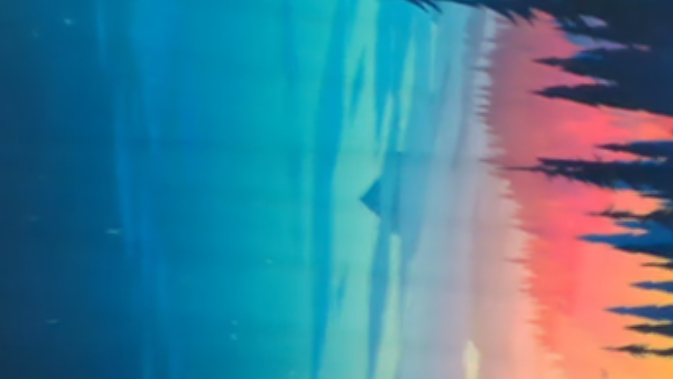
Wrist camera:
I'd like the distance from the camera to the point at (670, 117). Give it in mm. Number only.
589

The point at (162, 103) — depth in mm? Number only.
547

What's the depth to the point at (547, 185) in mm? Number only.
569

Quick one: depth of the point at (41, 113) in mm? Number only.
536

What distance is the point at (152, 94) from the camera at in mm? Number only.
547

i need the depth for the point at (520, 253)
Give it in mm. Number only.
559

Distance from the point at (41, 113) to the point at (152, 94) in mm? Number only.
68

